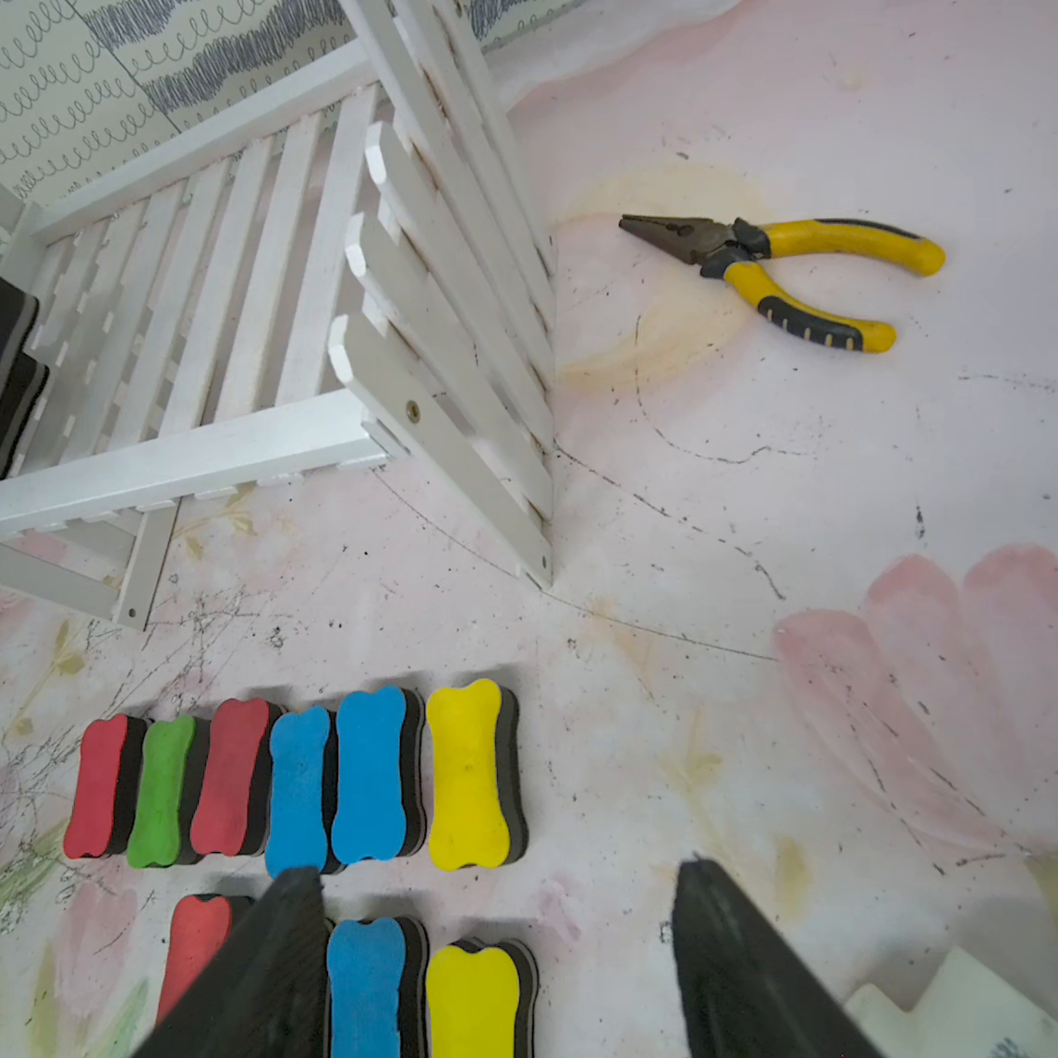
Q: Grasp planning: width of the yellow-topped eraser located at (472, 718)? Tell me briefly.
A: Something like 3.6 cm.
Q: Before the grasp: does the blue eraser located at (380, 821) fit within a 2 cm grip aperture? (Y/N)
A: N
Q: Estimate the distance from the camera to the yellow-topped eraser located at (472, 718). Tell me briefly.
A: Around 27.2 cm.
